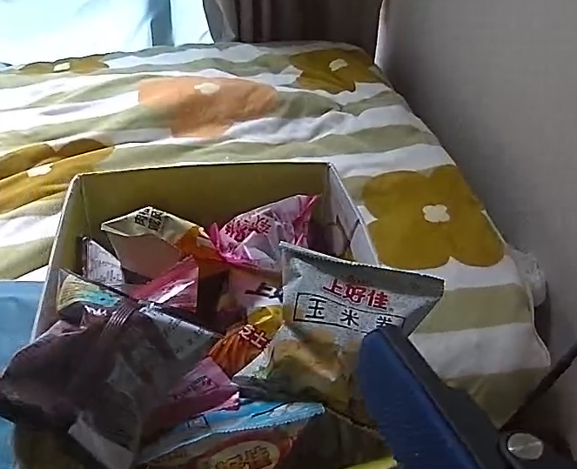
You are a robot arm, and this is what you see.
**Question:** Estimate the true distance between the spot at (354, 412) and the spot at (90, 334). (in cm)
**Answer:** 16.0cm.

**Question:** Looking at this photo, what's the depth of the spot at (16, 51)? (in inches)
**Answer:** 53.3in.

